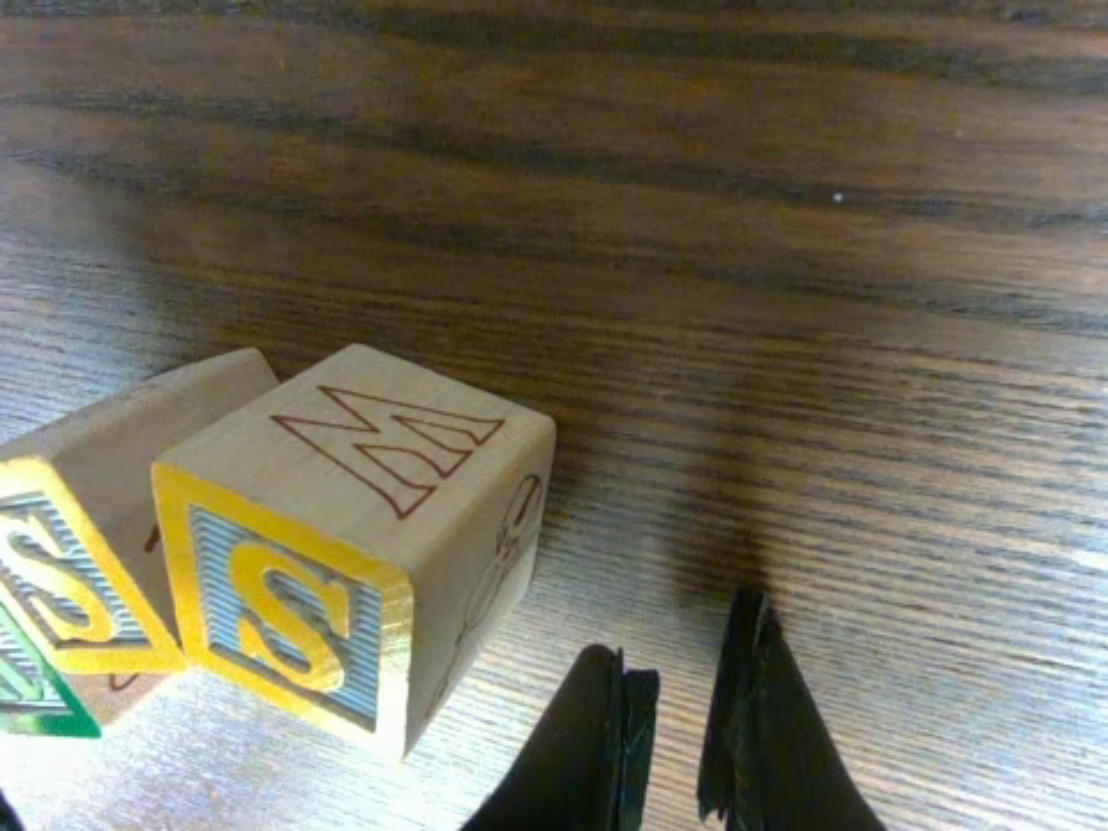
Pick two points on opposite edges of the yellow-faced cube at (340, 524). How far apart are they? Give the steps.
True span ≈ 4.1 cm
Endpoints: (270, 700), (405, 364)
Span in the image = √((405 - 270)² + (700 - 364)²) = 362 px
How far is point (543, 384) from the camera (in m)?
0.089
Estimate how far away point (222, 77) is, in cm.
8.5
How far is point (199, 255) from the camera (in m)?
0.099
